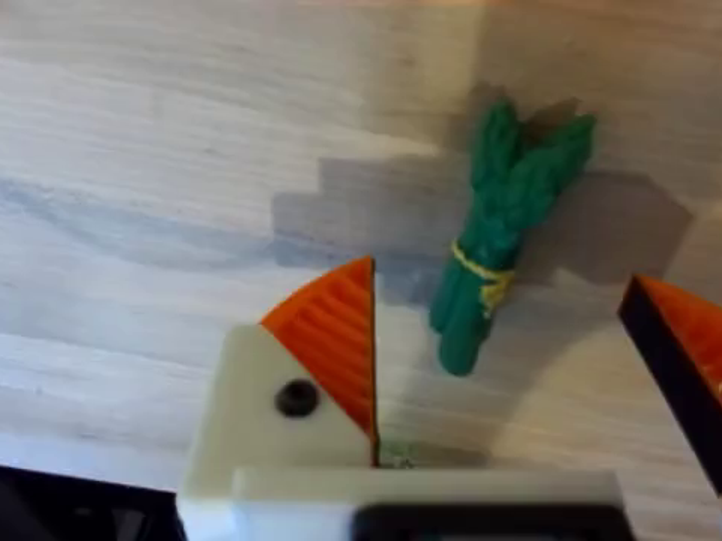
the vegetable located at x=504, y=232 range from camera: 17 cm
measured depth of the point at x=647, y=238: 20 cm
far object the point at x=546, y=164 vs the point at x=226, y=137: the point at x=226, y=137
